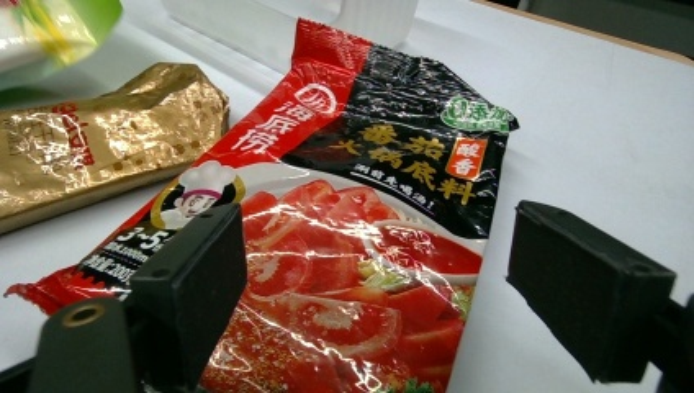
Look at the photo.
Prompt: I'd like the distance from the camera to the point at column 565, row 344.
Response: That's 7.6cm.

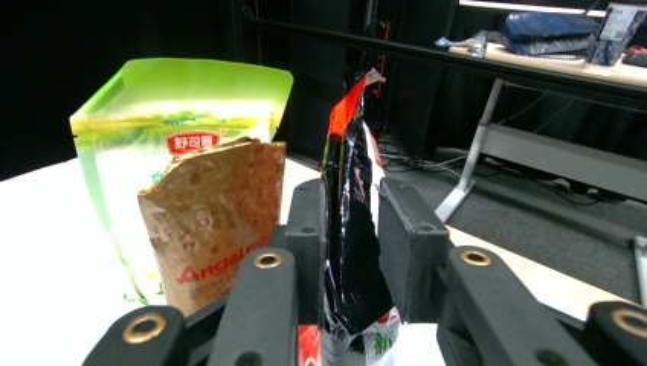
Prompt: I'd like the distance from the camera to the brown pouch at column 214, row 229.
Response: That's 19.2cm.

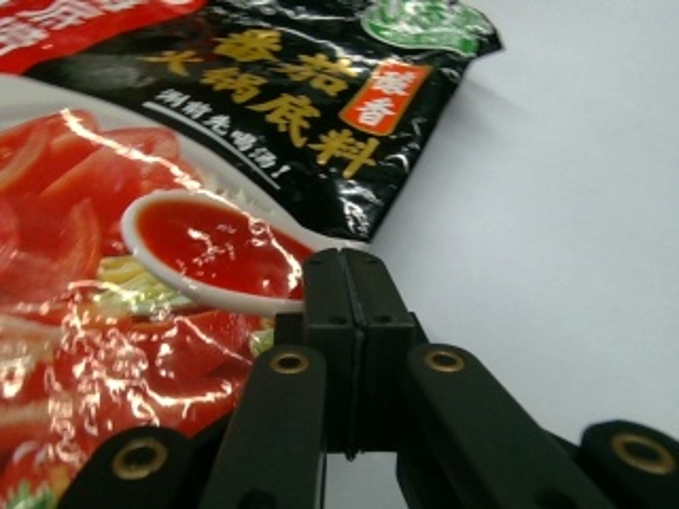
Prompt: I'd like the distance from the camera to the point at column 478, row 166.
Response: That's 16.7cm.

